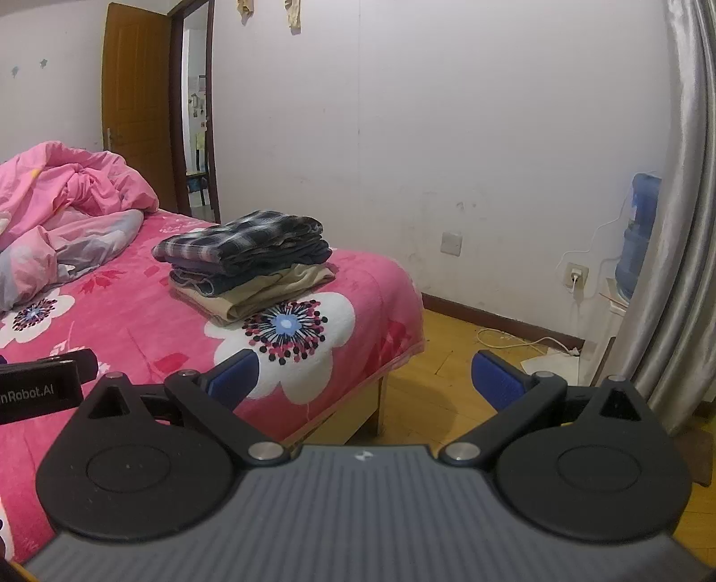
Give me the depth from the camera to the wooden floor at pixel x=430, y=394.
Around 103.1 centimeters.
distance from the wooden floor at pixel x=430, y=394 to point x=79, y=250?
Somewhere around 112.3 centimeters.
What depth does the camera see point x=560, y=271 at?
112.1 centimeters or so.
